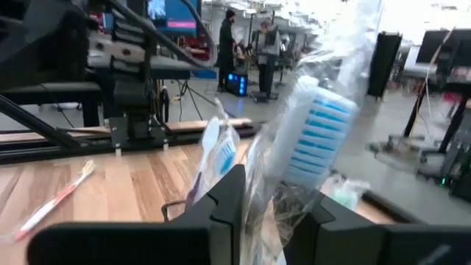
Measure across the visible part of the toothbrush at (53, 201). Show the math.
Real size ≈ 19.3 cm
Endpoints: (14, 240), (94, 163)
Size in the image = √((94 − 14)² + (240 − 163)²) = 111 px
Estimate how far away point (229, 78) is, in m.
5.227
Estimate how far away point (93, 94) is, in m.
0.872
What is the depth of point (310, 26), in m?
5.180
